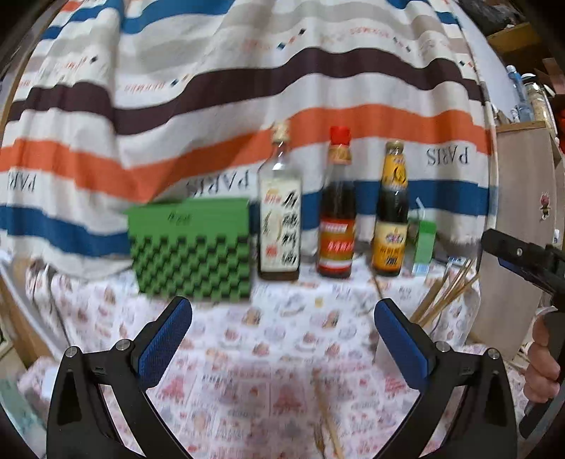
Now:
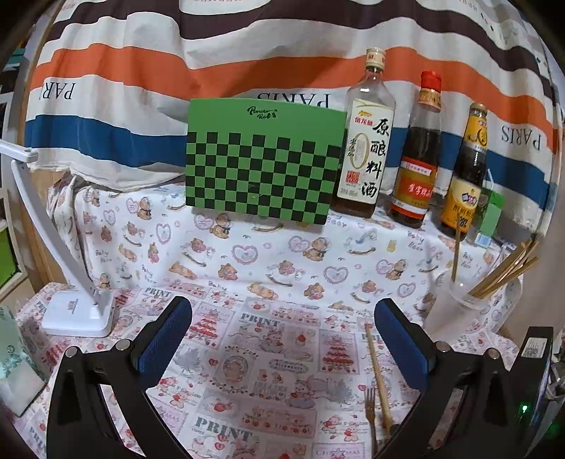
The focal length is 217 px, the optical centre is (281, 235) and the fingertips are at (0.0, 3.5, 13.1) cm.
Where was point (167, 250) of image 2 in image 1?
[134, 328]
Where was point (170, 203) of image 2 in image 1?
[128, 291]
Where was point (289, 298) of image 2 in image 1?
[241, 358]
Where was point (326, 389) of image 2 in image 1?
[277, 429]
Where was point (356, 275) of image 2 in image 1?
[293, 331]
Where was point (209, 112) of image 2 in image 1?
[143, 220]
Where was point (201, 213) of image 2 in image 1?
[154, 298]
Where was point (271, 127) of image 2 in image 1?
[189, 229]
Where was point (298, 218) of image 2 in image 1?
[226, 298]
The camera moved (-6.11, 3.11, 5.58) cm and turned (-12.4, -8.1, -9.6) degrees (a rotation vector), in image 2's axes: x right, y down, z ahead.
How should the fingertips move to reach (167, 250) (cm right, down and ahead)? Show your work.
In image 1: (134, 328)
Lens distortion: too large to triangulate
Depth ≈ 30.1 cm
Right of the camera ≈ -17.5 cm
Down from the camera ≈ 2.3 cm
Offset = (right, down, depth) − fingertips = (-17.5, 2.3, 30.1) − (0.0, 3.5, 13.1) = (-17.5, -1.2, 17.0) cm
Between the fingers? no
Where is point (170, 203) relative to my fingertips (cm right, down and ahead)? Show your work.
In image 1: (128, 291)
Lens distortion: too large to triangulate
Depth ≈ 27.7 cm
Right of the camera ≈ -15.8 cm
Down from the camera ≈ -4.6 cm
Offset = (right, down, depth) − fingertips = (-15.8, -4.6, 27.7) − (0.0, 3.5, 13.1) = (-15.8, -8.1, 14.6) cm
Between the fingers? no
